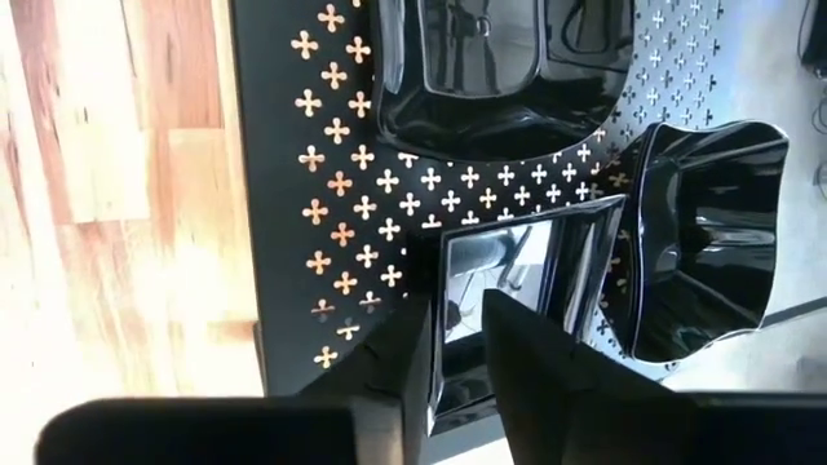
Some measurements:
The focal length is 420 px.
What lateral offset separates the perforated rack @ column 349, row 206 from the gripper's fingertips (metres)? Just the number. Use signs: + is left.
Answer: 0.03
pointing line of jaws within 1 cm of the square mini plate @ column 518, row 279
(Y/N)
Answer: N.
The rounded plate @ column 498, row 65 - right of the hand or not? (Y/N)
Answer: Y.
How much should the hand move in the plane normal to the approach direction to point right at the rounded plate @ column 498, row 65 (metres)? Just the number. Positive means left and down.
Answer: -0.01, -0.06
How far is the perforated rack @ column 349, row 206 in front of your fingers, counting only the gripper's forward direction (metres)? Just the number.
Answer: 0.03
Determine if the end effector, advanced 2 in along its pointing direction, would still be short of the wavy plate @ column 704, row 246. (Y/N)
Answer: Y.
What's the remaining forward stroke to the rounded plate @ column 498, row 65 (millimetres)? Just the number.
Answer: 50
